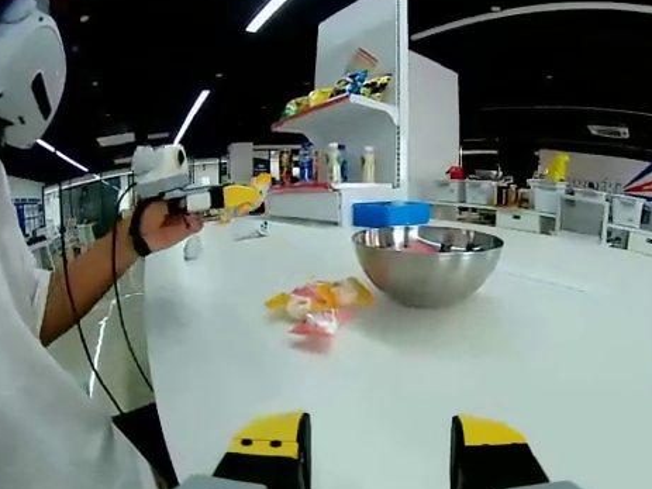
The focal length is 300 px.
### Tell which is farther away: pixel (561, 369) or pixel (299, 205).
Pixel (299, 205), I'd say.

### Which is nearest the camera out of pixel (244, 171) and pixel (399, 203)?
Pixel (399, 203), it seems.

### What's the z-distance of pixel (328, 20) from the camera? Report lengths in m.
Roughly 1.57 meters from the viewpoint.

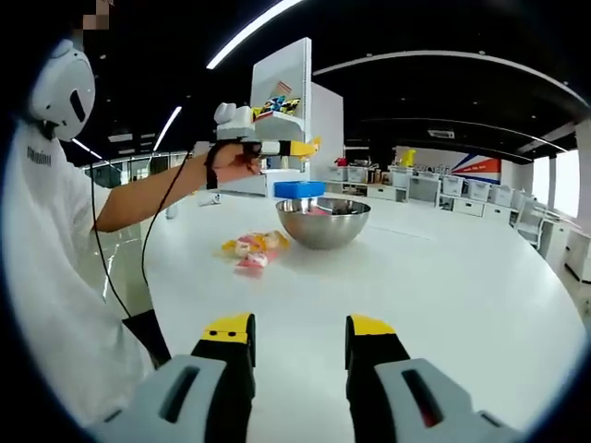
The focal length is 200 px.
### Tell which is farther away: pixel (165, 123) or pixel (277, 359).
Pixel (165, 123), I'd say.

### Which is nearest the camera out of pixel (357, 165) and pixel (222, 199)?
Pixel (222, 199), it seems.

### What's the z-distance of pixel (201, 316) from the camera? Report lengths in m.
Roughly 0.19 meters from the viewpoint.

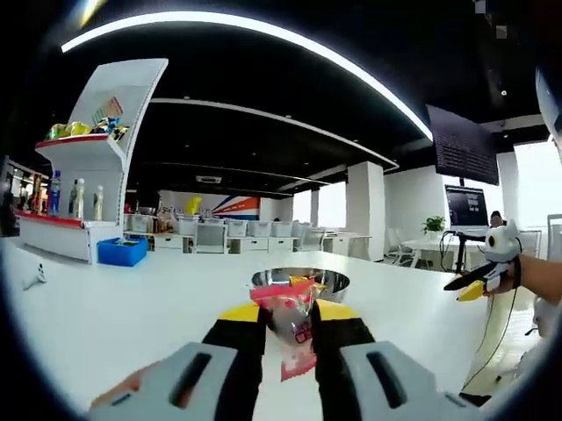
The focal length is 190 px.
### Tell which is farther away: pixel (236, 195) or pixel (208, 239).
Pixel (236, 195), I'd say.

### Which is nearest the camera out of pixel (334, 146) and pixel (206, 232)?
Pixel (206, 232), it seems.

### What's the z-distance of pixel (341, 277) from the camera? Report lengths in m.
Roughly 0.38 meters from the viewpoint.

